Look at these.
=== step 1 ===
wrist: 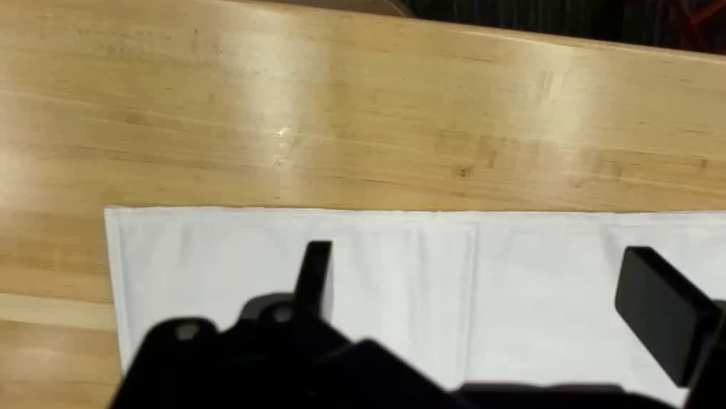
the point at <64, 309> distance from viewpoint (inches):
18.1
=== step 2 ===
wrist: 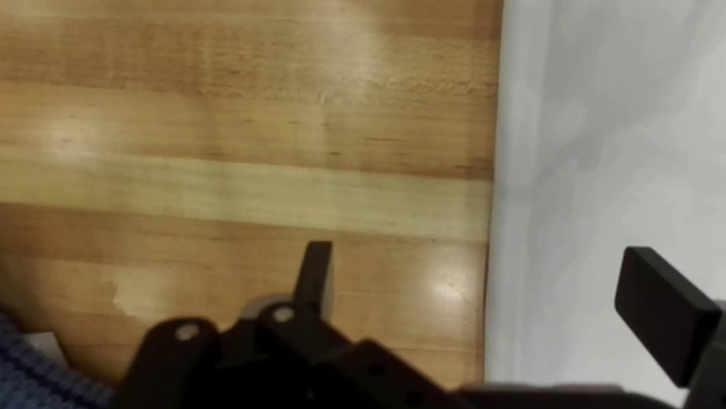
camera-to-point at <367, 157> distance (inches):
8.2
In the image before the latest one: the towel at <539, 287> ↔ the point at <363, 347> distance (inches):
14.5
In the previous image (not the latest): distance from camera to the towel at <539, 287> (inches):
16.9
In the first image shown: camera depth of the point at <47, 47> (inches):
15.8
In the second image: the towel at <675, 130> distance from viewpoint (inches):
7.4
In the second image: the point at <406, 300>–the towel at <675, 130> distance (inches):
4.9
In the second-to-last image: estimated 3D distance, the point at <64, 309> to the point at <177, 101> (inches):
8.3
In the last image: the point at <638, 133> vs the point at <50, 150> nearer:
point at <638, 133>
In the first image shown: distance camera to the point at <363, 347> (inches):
3.7
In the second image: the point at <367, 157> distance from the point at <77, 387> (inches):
6.7
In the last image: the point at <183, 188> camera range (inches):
8.9
